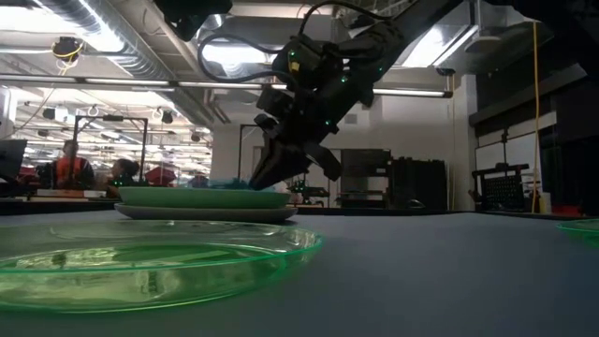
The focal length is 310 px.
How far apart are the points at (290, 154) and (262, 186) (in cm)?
6.9
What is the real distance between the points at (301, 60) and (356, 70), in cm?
8.1
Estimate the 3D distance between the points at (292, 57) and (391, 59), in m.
0.14
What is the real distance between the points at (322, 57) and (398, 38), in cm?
10.7
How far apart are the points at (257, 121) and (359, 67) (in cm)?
17.2
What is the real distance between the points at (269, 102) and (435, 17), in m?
0.27
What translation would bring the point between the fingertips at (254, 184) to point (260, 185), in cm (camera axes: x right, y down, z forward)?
1.0, 0.1, -0.6
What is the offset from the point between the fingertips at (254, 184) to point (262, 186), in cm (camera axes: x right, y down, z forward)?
1.3, 0.2, -0.4
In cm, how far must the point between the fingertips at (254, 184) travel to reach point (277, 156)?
5.6
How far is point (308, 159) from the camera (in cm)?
41.9
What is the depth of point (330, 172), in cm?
37.8
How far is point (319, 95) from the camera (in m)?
0.43
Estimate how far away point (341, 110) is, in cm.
43.3
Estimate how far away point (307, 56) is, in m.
0.44
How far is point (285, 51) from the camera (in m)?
0.45
